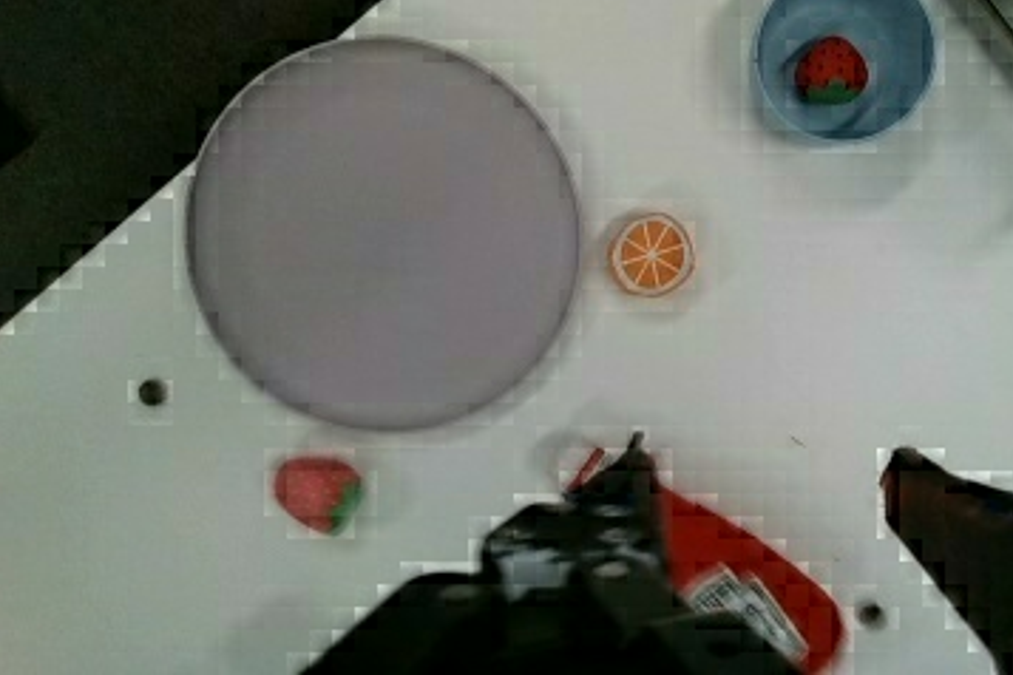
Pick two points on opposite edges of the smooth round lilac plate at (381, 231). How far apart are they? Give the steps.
Actual size ≈ 24.8 cm
Edge pixels: (188, 233), (580, 233)
Apparent size = 580 − 188 = 392 px
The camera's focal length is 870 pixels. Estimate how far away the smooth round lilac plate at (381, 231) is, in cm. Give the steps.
Depth = focal length × actual size / apparent size = 870 × 24.8 / 392 = 55.0 cm
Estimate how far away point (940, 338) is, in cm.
58.9
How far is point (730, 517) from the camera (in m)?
0.589
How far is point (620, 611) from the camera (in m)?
0.097
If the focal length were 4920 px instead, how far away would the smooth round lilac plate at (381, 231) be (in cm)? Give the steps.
Depth = focal length × actual size / apparent size = 4920 × 24.8 / 392 = 311.3 cm
